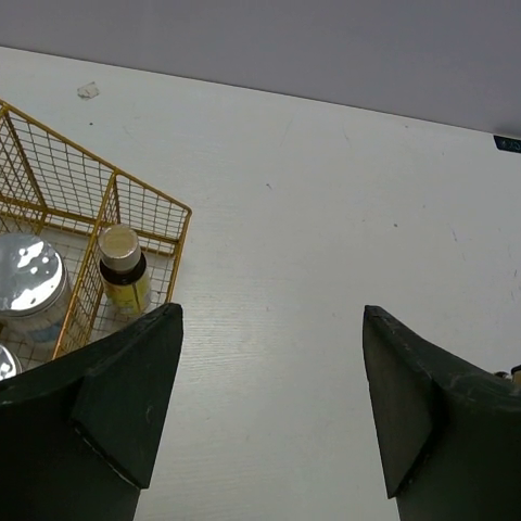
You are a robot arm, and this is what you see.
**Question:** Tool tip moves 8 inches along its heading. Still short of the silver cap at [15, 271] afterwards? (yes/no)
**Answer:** No

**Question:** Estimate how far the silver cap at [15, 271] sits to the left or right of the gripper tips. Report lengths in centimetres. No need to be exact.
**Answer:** left 18

